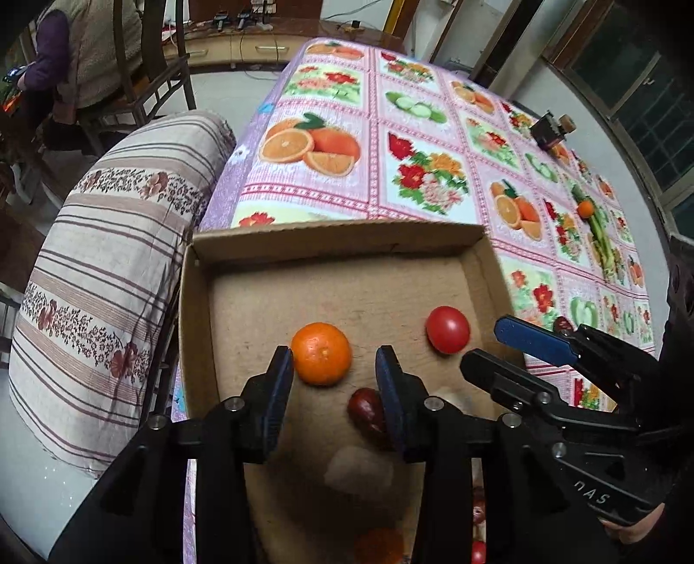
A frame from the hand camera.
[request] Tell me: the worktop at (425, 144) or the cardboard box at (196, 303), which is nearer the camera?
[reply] The cardboard box.
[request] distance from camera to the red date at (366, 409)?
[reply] 128 mm.
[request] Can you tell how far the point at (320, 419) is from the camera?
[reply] 144 mm.
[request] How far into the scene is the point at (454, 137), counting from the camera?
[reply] 271 mm.
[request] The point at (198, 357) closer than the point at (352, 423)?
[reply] Yes.
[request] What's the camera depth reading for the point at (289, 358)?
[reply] 115 mm.
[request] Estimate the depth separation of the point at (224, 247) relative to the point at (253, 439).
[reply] 67 mm.
